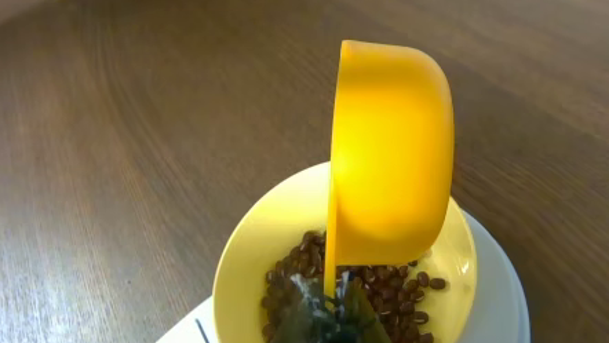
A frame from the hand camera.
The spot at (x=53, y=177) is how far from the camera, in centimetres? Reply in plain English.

Seen from the camera, the spot at (x=53, y=177) lies at a depth of 45.5 centimetres.

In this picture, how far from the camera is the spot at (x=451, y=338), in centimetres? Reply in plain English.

In this image, the depth of the spot at (x=451, y=338) is roughly 17.2 centimetres.

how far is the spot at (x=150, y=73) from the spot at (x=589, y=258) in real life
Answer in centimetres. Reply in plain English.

The vector from the spot at (x=589, y=258) to the spot at (x=150, y=73) has a length of 46.4 centimetres.

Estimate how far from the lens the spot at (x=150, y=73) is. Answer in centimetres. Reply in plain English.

The camera sees the spot at (x=150, y=73) at a depth of 52.0 centimetres.

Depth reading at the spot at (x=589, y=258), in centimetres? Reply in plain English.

The z-distance from the camera to the spot at (x=589, y=258) is 24.6 centimetres.

